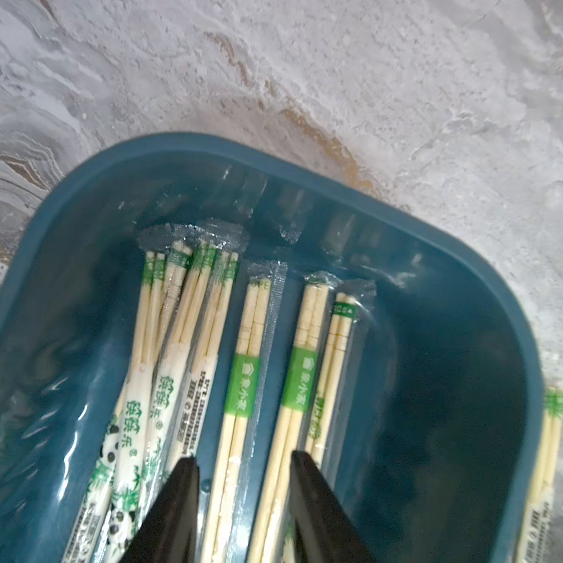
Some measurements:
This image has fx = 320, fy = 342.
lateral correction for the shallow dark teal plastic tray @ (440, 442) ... right
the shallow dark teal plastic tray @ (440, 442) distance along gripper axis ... 21 mm
